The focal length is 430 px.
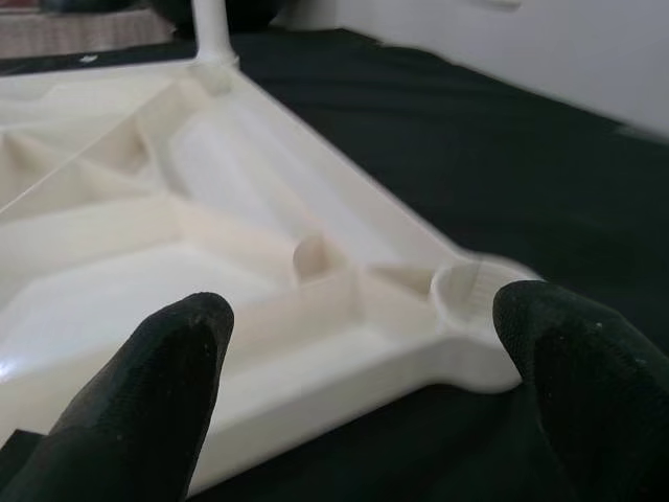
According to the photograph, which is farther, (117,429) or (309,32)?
(309,32)

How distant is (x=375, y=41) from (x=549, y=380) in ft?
3.006

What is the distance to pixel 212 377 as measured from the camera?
0.087 metres

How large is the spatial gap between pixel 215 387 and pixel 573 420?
0.228ft

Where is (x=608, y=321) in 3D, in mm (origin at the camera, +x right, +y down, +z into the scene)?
(47, 12, 74)

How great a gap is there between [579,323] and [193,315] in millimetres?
71

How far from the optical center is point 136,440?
6.1 cm

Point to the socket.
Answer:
(467, 296)

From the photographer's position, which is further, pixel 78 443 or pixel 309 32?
pixel 309 32

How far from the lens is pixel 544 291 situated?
0.090 m

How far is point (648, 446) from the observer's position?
0.061 m

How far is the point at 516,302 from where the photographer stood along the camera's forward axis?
94 millimetres

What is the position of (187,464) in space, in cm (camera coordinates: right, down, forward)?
(-2.6, 3.7, 7.4)

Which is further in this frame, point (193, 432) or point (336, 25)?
point (336, 25)

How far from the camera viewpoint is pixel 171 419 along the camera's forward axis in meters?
0.070

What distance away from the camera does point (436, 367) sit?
0.191m

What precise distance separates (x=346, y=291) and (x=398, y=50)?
0.739 metres

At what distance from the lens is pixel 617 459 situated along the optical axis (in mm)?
66
